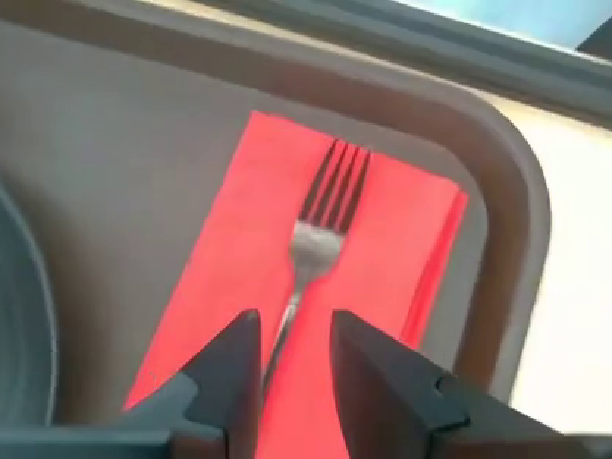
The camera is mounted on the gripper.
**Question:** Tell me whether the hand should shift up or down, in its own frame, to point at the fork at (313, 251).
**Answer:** down

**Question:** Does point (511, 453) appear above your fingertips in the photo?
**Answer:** no

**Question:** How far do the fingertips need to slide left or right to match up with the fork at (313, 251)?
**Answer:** right by 2.3 cm

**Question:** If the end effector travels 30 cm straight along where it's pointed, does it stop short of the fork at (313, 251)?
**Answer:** no

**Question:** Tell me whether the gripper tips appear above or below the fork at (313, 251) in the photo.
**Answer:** below

